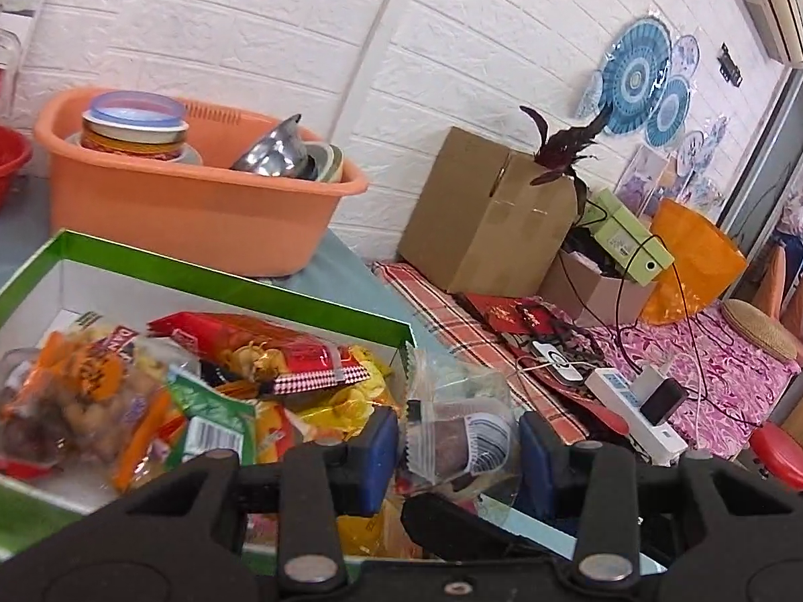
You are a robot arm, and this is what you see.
- Which has the larger distance to the camera, the power strip at (634, 415) or the orange tub at (178, 208)?
= power strip
- Is the width of the cardboard carton at (487, 221) above 0.1 metres?
= Yes
- What's the distance between the blue-lidded tin at (135, 127) and the snack packet at (460, 436), in m? Just the number.
= 0.40
- Which is nearest the camera out of the snack packet at (460, 436) and the cardboard carton at (487, 221)?
= snack packet
